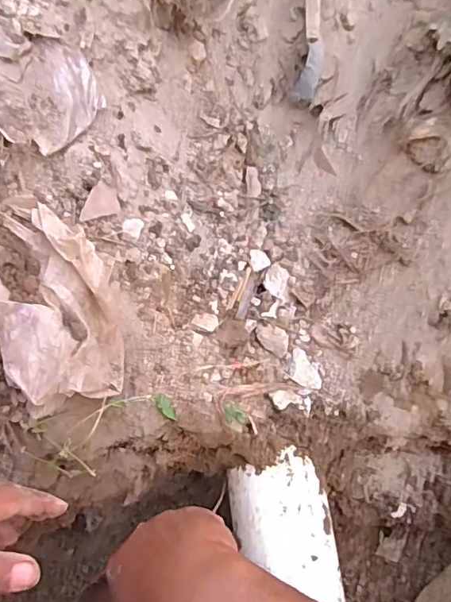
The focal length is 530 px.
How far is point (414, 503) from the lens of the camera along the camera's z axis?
68.7cm

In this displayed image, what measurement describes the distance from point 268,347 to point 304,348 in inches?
1.87

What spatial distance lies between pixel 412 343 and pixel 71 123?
0.422 metres

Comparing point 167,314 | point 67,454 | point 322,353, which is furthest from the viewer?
point 322,353

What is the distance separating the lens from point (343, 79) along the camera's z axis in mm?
616

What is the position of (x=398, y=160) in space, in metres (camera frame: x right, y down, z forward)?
(0.183, -0.149, 0.605)

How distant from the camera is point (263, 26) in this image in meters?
0.612

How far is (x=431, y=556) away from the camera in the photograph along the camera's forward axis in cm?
72.0

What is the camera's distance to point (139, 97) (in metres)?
0.574

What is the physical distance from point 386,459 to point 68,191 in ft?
1.642

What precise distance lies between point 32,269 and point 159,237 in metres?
0.158

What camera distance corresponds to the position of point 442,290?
23.07 inches

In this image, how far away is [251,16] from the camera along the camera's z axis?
0.606 m

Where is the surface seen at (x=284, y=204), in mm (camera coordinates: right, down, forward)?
(68, -111, 645)

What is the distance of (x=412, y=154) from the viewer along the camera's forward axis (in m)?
0.595

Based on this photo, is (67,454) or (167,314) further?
(167,314)

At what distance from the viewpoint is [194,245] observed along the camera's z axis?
0.599 m

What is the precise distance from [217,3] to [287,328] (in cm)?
35.5

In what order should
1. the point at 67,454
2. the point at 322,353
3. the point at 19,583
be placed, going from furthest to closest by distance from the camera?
the point at 322,353 > the point at 67,454 > the point at 19,583

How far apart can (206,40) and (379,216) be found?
0.267 m

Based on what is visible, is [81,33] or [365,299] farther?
[365,299]

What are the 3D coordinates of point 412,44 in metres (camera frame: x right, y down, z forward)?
(0.188, -0.258, 0.586)
